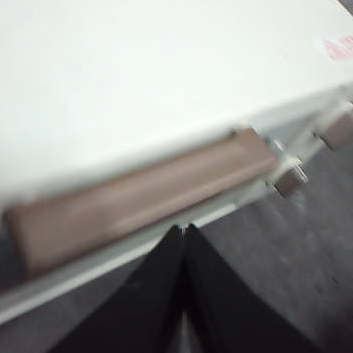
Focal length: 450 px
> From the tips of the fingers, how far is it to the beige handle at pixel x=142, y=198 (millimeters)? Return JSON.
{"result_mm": 75}
